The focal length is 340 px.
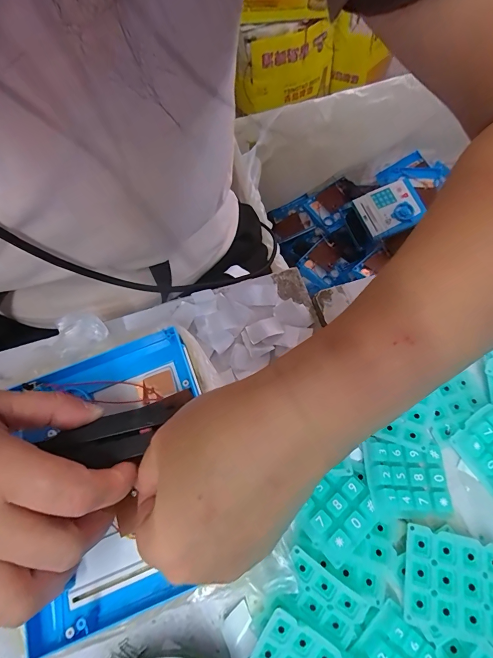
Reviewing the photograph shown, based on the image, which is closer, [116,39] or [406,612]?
[116,39]

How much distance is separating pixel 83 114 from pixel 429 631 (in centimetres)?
33.8

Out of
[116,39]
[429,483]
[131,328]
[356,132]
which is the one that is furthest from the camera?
[356,132]

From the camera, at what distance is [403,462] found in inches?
9.03

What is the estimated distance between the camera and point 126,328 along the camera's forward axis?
1.004 feet

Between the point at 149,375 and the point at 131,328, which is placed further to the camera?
the point at 131,328

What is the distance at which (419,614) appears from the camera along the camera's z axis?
0.628ft

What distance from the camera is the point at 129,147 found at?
7.13 inches

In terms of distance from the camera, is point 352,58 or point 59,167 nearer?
point 59,167

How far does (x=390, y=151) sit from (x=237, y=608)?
1062mm

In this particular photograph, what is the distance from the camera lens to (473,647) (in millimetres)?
183

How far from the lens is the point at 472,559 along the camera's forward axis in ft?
0.66

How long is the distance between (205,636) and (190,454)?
0.17 metres

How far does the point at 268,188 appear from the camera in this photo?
2.881ft

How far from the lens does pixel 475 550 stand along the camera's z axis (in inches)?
7.93

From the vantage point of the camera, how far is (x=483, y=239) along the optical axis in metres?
0.13

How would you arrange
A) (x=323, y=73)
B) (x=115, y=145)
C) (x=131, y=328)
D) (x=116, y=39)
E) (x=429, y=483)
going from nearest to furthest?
1. (x=116, y=39)
2. (x=115, y=145)
3. (x=429, y=483)
4. (x=131, y=328)
5. (x=323, y=73)

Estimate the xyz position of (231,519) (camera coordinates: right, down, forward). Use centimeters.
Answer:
(-0.6, 7.3, 12.9)

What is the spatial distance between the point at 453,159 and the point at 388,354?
1.17m

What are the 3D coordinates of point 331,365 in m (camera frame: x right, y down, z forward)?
(0.031, 0.013, 0.122)

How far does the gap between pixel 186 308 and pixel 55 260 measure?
11.3 cm

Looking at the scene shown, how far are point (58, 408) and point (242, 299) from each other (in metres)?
0.17

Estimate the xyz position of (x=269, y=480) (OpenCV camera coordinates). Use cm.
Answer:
(0.9, 5.8, 12.8)
